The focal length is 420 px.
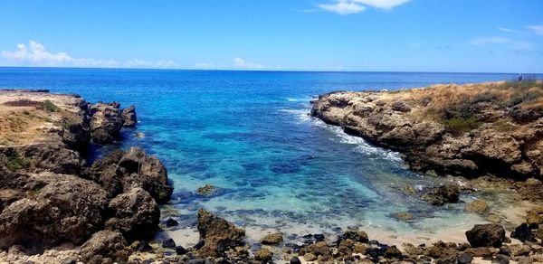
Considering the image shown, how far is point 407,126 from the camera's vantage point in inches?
1697

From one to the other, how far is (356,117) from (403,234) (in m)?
30.9

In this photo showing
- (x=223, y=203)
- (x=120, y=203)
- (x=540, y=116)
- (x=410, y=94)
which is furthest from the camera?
(x=410, y=94)

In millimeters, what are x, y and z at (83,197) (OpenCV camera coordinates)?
(-9404, 3286, 20891)

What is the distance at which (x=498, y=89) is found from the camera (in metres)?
44.2

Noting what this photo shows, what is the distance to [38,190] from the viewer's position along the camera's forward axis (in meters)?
21.3

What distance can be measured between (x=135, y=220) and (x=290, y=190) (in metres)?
12.2

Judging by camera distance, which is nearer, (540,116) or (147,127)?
(540,116)

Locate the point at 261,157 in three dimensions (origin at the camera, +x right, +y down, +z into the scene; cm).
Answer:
(-90, 246, 3972)

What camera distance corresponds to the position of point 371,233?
898 inches

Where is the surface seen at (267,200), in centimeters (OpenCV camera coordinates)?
(-27, 457, 2792)

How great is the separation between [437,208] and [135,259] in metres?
18.6

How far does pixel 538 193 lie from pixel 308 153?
1991 centimetres

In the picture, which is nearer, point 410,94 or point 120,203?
point 120,203

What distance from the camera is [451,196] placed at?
27.8 m

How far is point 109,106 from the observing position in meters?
55.2

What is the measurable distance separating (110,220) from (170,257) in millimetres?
4224

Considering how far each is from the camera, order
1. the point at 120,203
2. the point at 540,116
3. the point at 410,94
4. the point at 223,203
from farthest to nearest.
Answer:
1. the point at 410,94
2. the point at 540,116
3. the point at 223,203
4. the point at 120,203

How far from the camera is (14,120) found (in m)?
32.5

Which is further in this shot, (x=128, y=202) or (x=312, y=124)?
(x=312, y=124)

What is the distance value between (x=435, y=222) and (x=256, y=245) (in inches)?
429

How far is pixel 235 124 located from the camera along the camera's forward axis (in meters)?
60.6

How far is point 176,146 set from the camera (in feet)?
146
